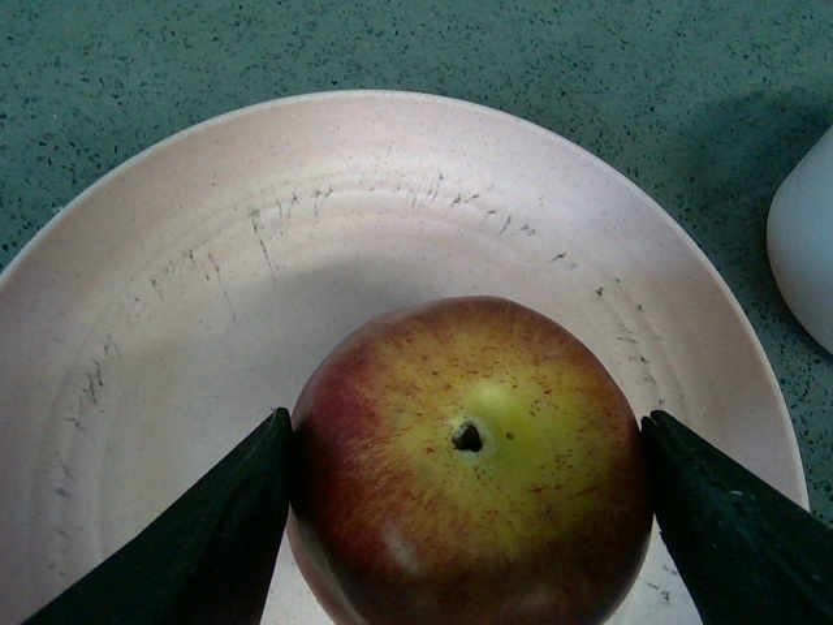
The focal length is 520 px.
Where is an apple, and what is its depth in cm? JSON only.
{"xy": [470, 487], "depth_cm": 8.3}
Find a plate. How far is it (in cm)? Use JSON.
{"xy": [175, 306], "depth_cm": 15.9}
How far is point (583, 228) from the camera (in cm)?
17.4
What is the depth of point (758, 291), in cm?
19.2
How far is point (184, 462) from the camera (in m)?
0.146
